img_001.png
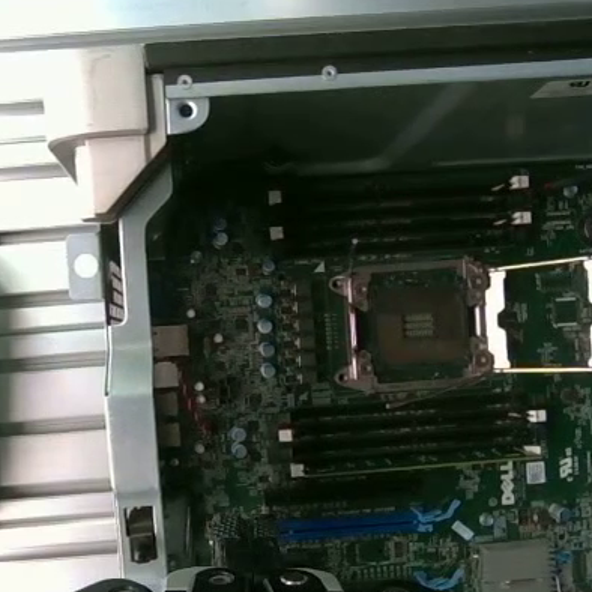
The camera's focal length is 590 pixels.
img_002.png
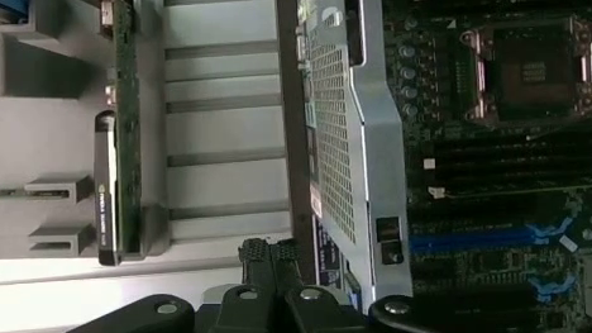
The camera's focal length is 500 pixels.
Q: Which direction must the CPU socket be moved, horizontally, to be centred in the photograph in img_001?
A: Left.
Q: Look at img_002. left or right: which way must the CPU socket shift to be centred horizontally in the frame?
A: Left.
